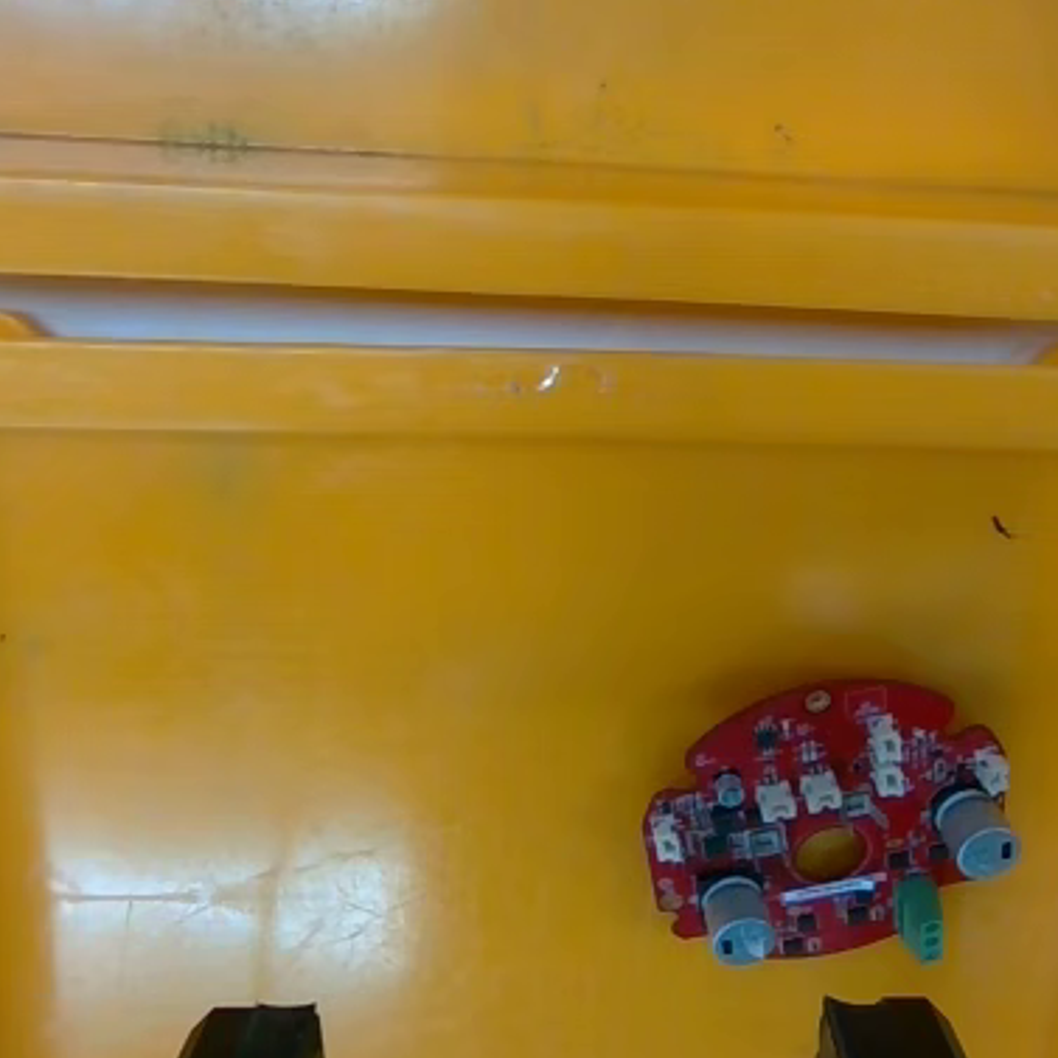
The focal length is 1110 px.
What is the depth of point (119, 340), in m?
0.176
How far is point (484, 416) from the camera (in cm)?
18.0
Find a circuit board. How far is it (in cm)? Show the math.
Position in the image: (829, 809)
Endpoints: (649, 862), (1006, 773)
Apparent size = √((1006 − 649)² + (862 − 773)²) = 368 px
Physical size ≈ 9.0 cm
Depth = focal length × physical size ÷ apparent size = 1110 × 9.0 ÷ 368 = 27.1 cm
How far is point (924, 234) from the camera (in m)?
0.177
